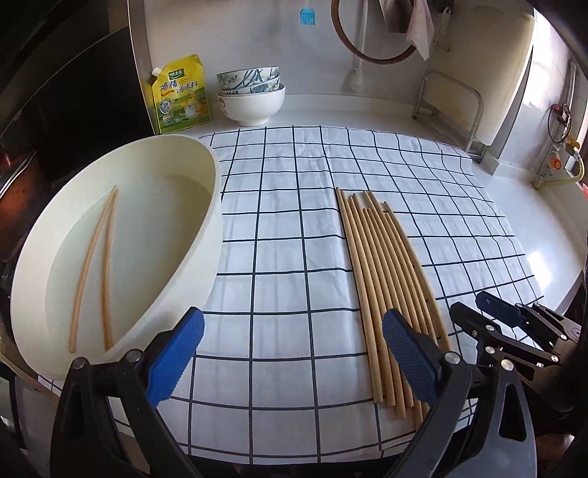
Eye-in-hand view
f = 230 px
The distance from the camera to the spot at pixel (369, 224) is 9.3 inches.
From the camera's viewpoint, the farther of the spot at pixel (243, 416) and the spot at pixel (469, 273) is the spot at pixel (469, 273).
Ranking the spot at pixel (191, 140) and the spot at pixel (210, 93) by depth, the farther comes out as the spot at pixel (210, 93).
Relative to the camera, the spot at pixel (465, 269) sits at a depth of 8.0 inches.
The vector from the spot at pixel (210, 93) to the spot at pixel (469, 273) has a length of 22.6 inches.
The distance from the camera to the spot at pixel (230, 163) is 12.2 inches.
